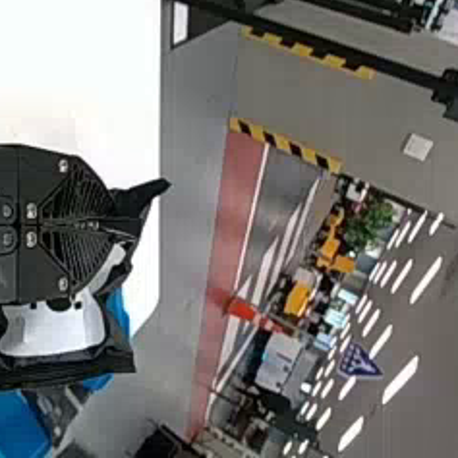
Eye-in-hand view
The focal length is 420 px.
the leafy plant at (372, 221) size along longest axis = 1.41 meters
the leafy plant at (372, 221) width (real) = 0.83 meters
real distance the blue sign at (358, 366) to the leafy plant at (372, 221) = 6.42 meters
camera range to the leafy plant at (372, 221) = 10.53 meters
estimated depth of the blue sign at (358, 366) = 4.63 meters
